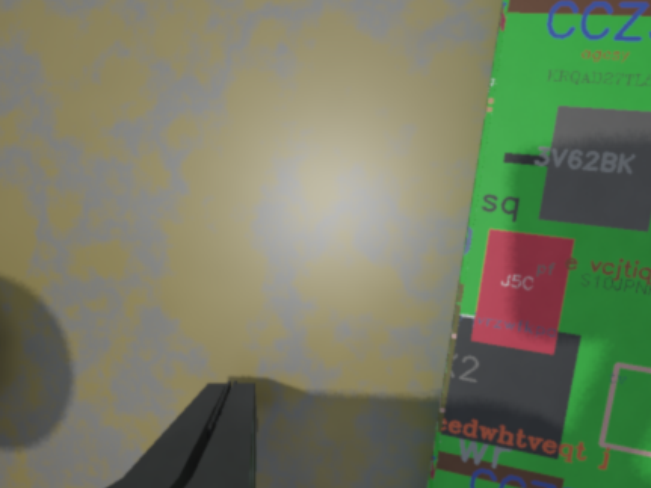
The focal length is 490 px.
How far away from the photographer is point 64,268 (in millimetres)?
147

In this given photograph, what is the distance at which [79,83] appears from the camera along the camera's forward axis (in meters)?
0.142

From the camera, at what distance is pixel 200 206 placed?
0.444 feet

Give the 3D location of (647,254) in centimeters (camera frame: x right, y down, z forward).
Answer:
(6.6, 0.2, 10.2)

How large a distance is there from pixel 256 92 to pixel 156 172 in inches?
1.41

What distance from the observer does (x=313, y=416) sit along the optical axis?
5.13 inches

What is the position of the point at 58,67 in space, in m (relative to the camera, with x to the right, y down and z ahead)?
(-0.077, -0.050, 0.144)

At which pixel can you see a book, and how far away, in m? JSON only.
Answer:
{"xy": [630, 305], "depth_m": 0.103}

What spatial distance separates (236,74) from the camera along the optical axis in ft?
0.430

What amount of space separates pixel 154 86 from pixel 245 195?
0.129 ft

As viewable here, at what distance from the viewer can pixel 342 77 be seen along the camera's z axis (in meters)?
0.124

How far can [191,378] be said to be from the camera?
0.138m

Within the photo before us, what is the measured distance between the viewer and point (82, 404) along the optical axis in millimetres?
148
